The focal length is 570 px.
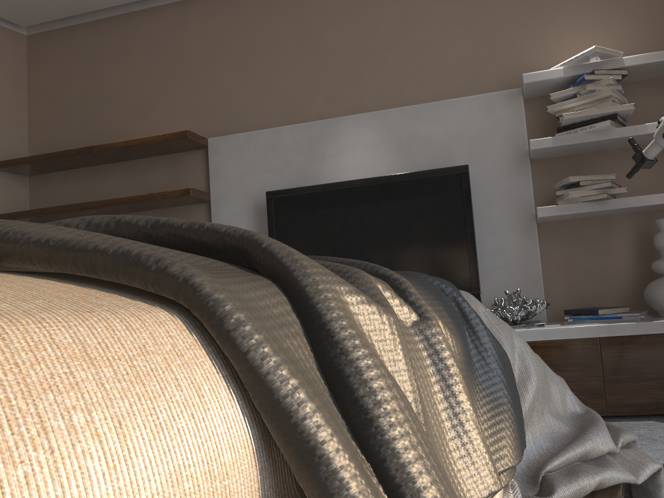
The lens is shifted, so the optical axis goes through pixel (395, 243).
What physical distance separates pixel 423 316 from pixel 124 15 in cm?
380

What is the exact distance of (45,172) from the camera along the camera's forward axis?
3628mm

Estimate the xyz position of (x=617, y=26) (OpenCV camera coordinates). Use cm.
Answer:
(113, -109, 288)

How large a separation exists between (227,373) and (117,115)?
3.71m

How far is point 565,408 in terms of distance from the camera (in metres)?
0.99

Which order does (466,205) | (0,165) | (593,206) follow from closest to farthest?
(593,206) < (466,205) < (0,165)

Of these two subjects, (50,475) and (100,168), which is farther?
(100,168)

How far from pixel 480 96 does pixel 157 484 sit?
9.52ft

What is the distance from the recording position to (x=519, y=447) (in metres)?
0.68

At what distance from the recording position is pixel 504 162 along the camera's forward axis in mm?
2919

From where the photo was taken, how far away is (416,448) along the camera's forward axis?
0.39 m

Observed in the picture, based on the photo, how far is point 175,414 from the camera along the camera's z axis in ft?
0.99

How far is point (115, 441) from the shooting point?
0.26 meters

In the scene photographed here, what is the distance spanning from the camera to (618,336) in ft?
7.71

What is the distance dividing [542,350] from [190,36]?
9.03ft

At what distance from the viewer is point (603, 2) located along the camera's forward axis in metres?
2.91

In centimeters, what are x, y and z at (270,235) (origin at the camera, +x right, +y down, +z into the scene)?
(-67, -4, 305)

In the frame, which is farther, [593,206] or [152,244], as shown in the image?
[593,206]

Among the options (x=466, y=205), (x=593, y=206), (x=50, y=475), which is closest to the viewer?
(x=50, y=475)

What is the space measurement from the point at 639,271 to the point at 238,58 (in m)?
2.52

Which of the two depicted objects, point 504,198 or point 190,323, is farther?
point 504,198

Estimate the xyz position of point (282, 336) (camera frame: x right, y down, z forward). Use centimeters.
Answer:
(-8, 6, 39)

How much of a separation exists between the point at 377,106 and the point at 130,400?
2.99m
